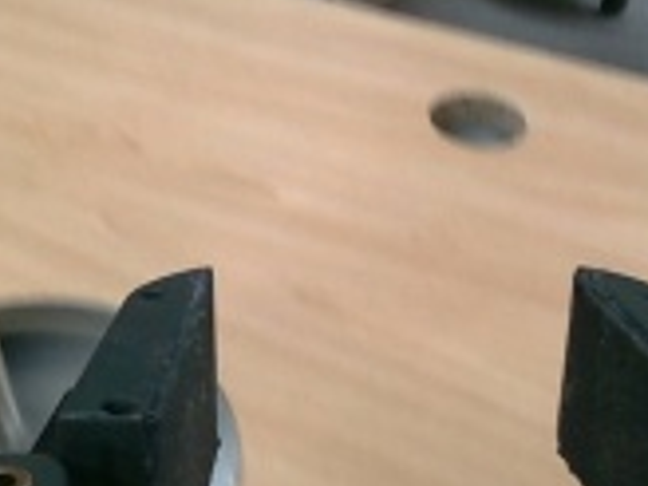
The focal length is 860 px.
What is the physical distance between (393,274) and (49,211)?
0.486 ft

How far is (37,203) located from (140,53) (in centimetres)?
13.5

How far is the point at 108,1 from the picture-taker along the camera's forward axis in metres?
0.515

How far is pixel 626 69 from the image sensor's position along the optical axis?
1677 millimetres

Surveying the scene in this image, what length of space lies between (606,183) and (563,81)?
0.093 metres

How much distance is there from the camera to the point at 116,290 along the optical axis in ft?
1.087

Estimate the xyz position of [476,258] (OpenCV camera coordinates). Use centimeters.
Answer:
(6.2, 0.7, 35.4)

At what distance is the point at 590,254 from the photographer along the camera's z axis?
1.183 feet

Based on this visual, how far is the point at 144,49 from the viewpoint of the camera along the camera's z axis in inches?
18.64

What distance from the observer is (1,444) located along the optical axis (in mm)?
259

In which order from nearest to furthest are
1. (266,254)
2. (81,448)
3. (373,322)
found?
(81,448), (373,322), (266,254)

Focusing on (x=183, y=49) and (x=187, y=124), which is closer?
(x=187, y=124)

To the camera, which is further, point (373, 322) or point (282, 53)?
point (282, 53)

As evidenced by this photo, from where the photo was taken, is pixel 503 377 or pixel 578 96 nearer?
pixel 503 377

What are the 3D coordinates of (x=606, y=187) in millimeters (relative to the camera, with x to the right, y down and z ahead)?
(129, -25, 396)

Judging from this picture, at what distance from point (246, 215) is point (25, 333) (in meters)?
0.110

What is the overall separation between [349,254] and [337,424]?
3.42 inches

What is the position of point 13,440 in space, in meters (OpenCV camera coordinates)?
(-0.096, 0.061, 0.262)

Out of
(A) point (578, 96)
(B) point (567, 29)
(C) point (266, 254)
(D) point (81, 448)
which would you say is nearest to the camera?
(D) point (81, 448)

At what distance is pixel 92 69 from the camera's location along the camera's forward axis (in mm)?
456

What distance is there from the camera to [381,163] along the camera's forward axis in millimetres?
403

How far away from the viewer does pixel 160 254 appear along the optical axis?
13.71 inches
